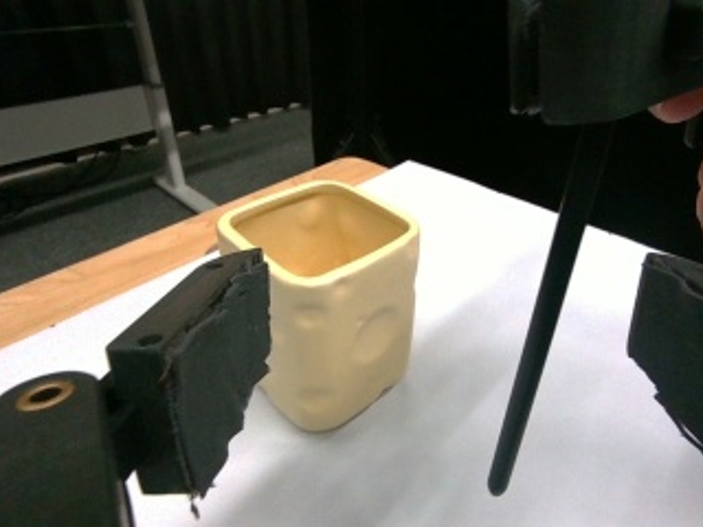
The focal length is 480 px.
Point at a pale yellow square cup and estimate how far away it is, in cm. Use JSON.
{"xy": [337, 240], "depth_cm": 29.5}
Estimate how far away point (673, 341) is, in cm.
8.9
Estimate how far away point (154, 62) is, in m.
1.465
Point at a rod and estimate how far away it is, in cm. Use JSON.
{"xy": [596, 135], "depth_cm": 8.8}
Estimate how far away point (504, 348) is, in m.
0.331
